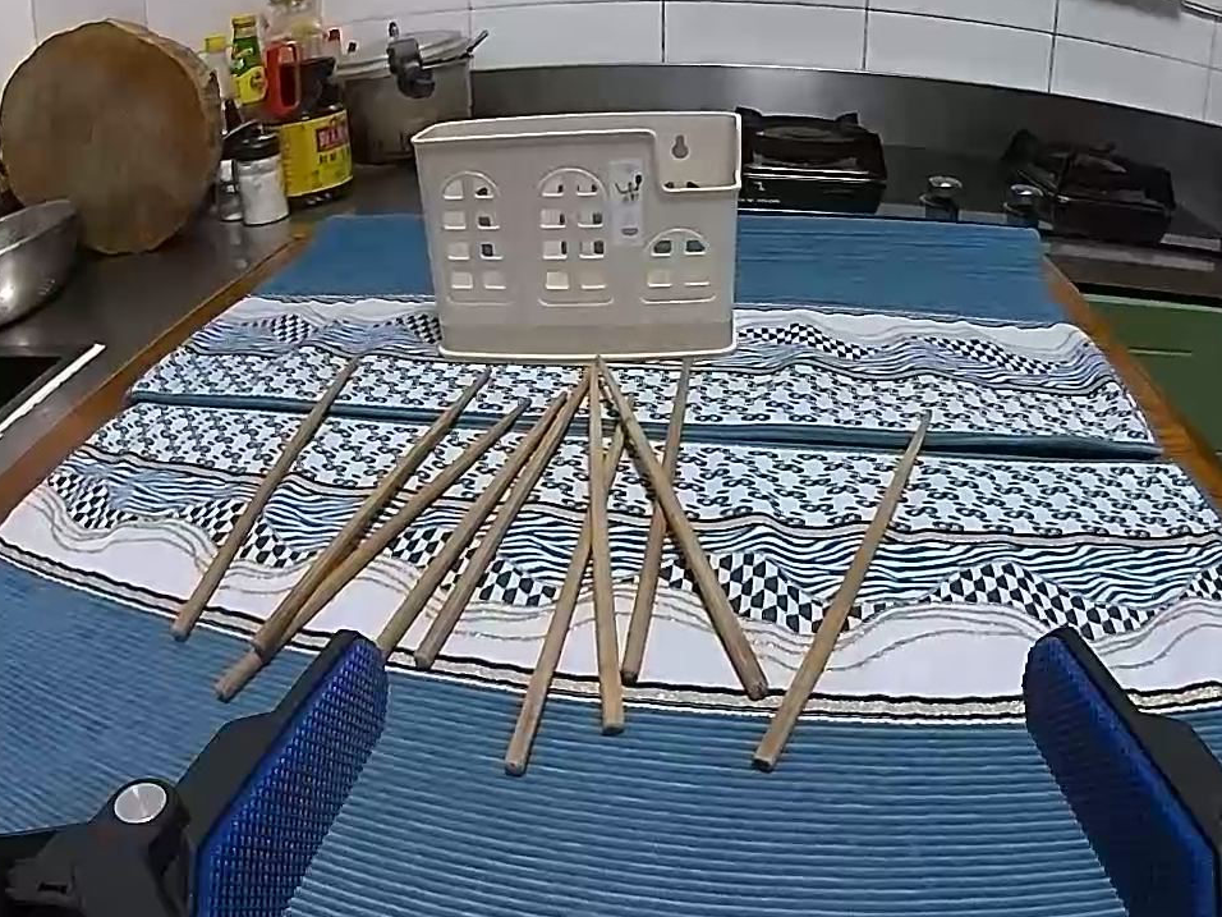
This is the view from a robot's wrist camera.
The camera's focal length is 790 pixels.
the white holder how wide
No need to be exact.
189 mm
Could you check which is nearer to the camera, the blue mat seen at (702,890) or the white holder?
the blue mat
